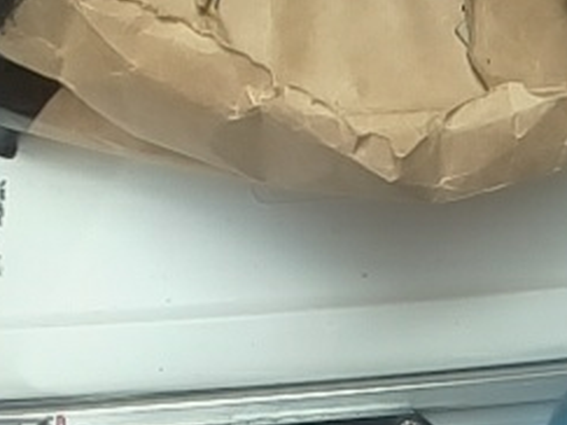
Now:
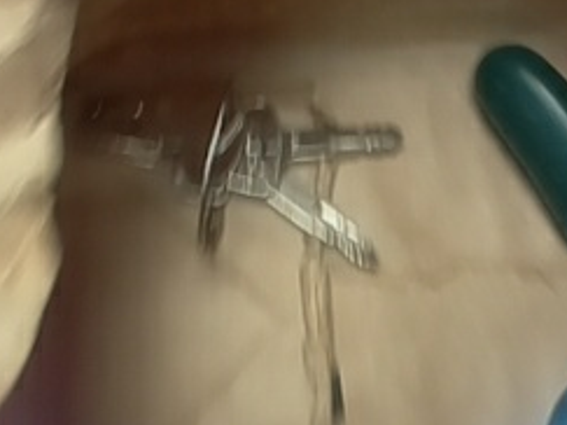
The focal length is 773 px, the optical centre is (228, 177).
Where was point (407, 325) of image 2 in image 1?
out of view
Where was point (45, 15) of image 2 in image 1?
out of view
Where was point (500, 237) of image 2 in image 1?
out of view
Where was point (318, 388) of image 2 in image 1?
out of view
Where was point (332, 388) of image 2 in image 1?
out of view
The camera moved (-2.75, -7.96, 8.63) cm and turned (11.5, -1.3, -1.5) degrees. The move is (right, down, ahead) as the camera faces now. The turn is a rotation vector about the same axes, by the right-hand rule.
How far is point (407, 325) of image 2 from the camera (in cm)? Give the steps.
Match in image 1: out of view, so can't triangulate
Estimated depth: about 22.8 cm
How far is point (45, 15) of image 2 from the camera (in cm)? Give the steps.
Match in image 1: out of view, so can't triangulate
Estimated depth: about 12.8 cm
